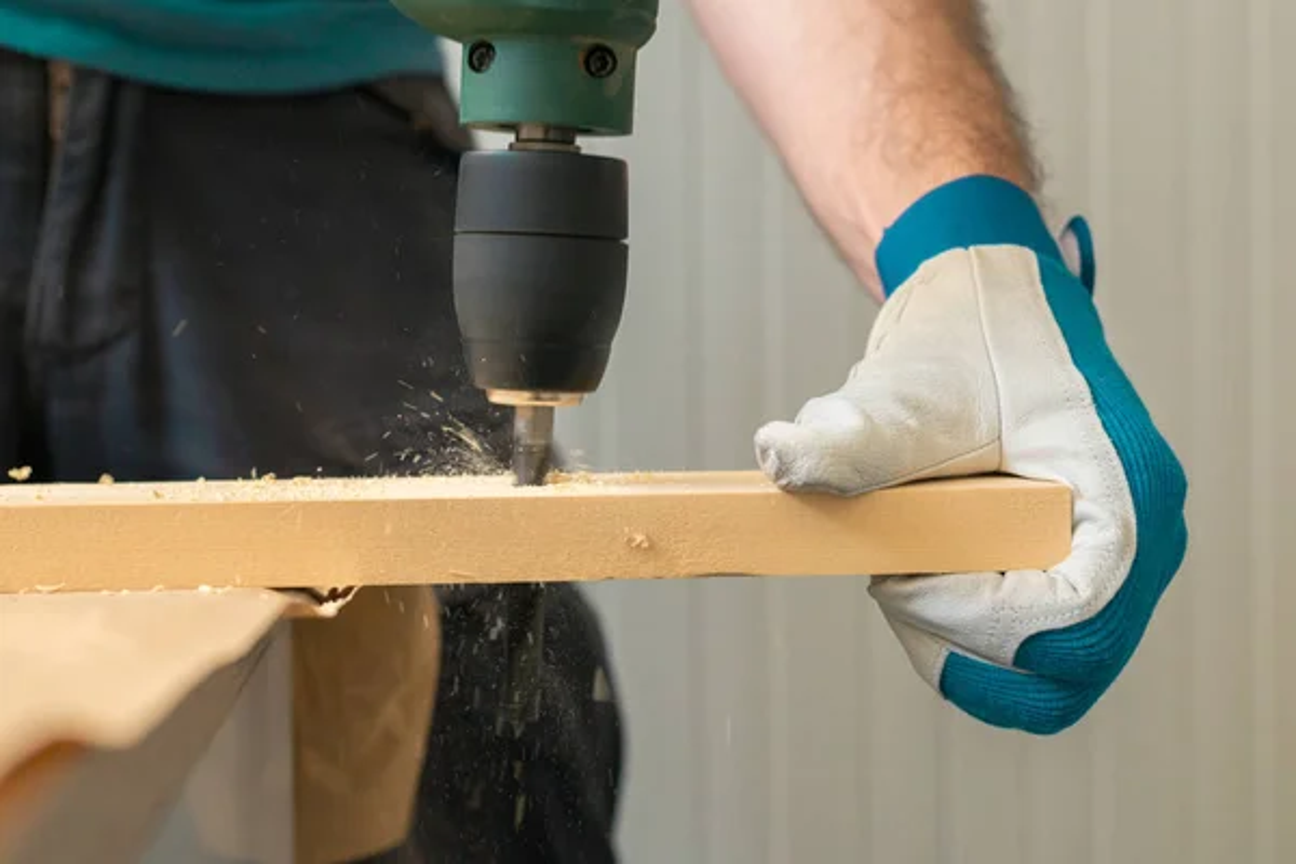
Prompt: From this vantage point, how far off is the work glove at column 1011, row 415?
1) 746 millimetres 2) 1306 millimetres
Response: 1

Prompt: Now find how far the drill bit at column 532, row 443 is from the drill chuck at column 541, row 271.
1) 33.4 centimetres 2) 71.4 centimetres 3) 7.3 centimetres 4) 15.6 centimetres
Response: 3

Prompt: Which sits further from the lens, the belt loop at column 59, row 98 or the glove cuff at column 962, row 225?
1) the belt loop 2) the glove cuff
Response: 1

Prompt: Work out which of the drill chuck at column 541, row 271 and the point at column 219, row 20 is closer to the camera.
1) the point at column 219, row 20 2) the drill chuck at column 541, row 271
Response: 2

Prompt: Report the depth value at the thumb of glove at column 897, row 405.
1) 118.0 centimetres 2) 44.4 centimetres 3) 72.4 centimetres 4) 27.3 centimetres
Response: 3

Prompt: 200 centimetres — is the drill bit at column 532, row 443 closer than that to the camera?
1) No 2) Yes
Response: 2

